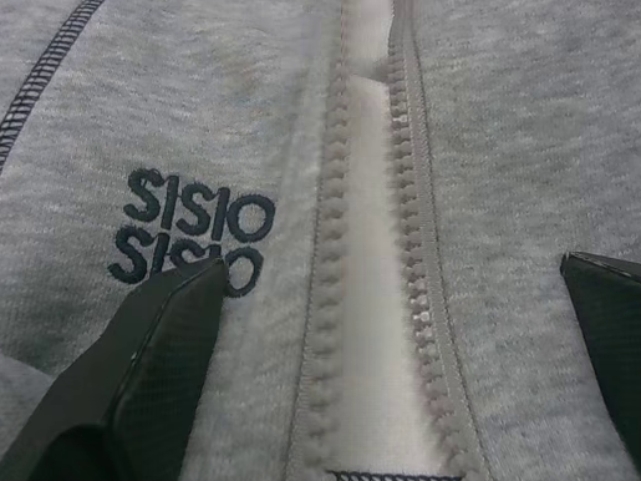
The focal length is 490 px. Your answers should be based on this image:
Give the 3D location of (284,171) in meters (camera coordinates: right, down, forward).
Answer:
(-0.008, -0.015, 0.106)

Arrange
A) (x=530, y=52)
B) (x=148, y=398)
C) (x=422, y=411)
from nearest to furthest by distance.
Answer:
(x=148, y=398), (x=422, y=411), (x=530, y=52)

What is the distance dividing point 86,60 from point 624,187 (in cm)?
12.0

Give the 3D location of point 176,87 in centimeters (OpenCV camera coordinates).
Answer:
(-3.4, -3.6, 11.6)

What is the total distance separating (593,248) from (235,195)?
7.5 centimetres

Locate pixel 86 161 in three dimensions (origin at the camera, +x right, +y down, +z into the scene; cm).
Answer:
(-4.7, -1.6, 10.1)

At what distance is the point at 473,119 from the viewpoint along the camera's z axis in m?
0.111

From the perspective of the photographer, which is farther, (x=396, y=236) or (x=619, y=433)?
(x=396, y=236)

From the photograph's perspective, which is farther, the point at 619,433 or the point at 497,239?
the point at 497,239

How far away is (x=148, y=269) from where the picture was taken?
0.099 m

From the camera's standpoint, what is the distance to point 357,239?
0.103 meters

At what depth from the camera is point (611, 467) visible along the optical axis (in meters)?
0.076

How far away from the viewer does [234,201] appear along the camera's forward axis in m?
0.104

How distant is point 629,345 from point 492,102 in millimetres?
60

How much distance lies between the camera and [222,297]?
0.095 meters

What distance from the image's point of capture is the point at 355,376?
93mm

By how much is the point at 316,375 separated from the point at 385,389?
1.4 centimetres

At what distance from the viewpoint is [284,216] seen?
0.101 m

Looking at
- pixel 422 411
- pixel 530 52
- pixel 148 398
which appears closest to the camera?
pixel 148 398

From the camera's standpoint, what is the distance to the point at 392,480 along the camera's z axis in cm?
8.4

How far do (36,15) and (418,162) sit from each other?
0.311ft
